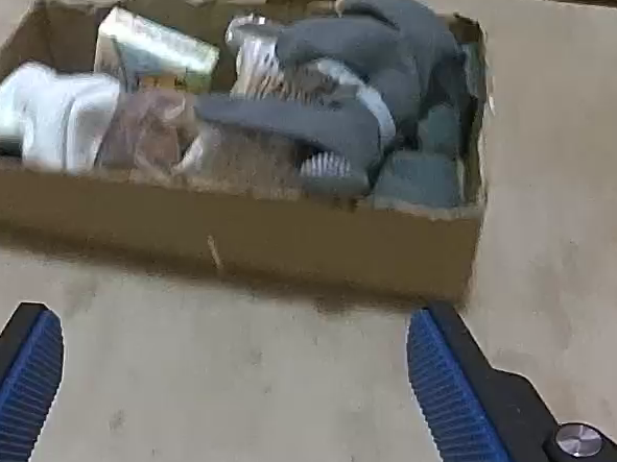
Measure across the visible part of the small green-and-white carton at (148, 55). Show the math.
Real size ≈ 6.6 cm
Opposite edges: (97, 36), (212, 79)
Size in the image = √((212 − 97)² + (79 − 36)²) = 123 px
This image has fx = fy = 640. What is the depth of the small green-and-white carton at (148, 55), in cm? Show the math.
Depth = focal length × real size / size in the image = 640 × 6.6 / 123 = 34.3 cm
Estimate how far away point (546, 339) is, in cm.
24.8
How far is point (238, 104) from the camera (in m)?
0.275
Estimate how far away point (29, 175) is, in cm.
27.0
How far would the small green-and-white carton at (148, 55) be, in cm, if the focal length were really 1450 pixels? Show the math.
Depth = focal length × real size / size in the image = 1450 × 6.6 / 123 = 77.8 cm
